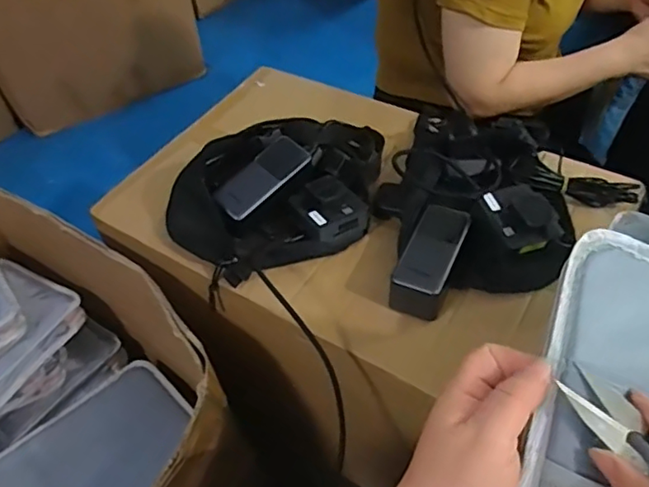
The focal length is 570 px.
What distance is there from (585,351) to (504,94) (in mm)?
606

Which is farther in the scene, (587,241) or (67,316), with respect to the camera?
(67,316)

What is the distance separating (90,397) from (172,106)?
5.045 ft

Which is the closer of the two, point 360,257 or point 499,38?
point 360,257

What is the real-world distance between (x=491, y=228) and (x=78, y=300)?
58.2cm

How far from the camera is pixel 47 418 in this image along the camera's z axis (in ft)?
2.602

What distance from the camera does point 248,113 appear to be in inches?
33.69

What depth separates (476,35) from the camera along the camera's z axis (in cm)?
82.4

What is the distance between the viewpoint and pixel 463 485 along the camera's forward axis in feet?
0.916

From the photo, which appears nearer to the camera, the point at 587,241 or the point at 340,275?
the point at 587,241

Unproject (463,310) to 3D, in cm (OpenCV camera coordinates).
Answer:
(15.0, 7.3, 62.2)

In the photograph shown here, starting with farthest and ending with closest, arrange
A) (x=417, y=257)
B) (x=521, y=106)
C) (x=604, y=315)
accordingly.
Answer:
(x=521, y=106), (x=417, y=257), (x=604, y=315)

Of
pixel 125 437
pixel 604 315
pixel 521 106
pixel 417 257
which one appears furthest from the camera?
pixel 521 106

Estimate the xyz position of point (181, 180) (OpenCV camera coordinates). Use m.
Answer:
(-0.175, -0.077, 0.683)

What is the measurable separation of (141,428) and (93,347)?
0.546 ft

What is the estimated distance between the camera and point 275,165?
69.2 centimetres

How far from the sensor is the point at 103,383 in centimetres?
83.8

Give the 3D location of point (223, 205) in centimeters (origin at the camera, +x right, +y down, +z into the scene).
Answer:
(-12.2, -4.6, 67.2)

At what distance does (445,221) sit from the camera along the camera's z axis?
64.3 cm

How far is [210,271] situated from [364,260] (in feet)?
0.598

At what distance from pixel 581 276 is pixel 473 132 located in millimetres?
430

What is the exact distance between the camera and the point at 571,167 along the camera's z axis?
0.717 meters

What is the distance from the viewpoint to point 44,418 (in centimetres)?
79.2
